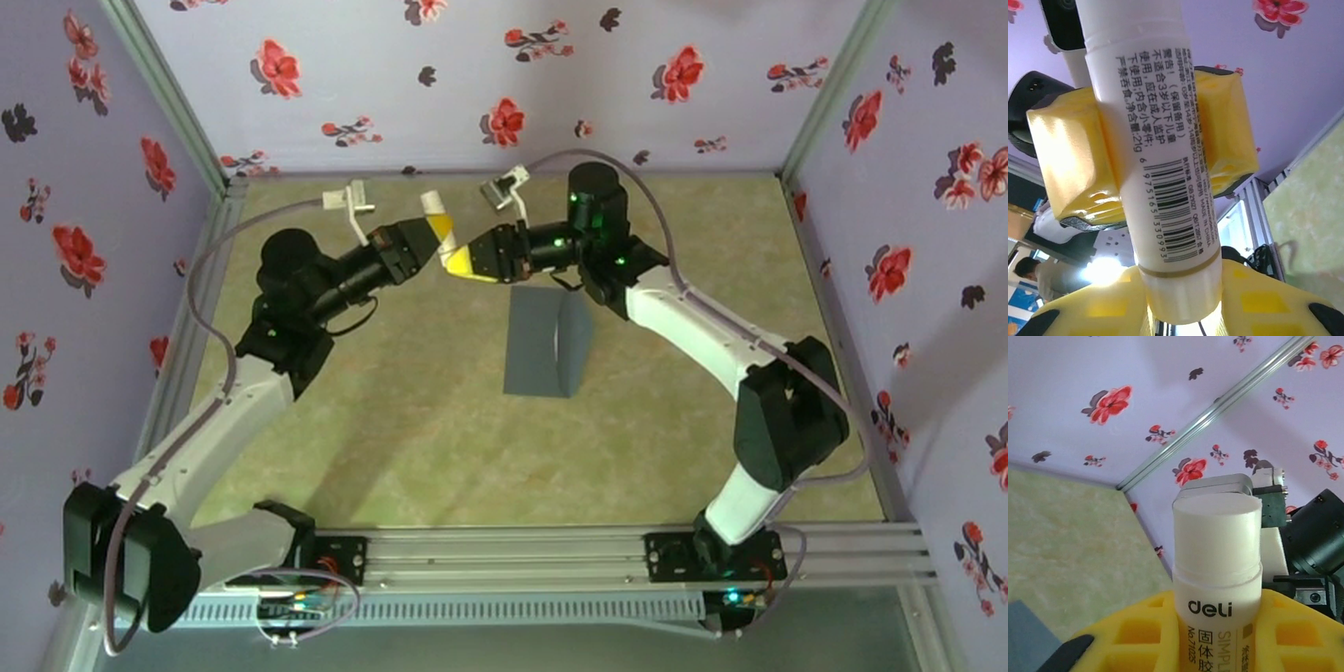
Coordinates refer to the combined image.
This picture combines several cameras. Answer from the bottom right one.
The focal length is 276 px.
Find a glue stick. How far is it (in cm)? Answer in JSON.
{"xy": [1217, 567], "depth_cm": 6.4}
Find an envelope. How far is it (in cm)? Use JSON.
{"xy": [1014, 637], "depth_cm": 37.4}
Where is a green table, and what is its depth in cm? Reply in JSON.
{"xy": [1053, 539], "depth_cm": 53.4}
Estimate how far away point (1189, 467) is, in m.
0.869
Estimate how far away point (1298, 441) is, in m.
0.771
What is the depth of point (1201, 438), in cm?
86.3
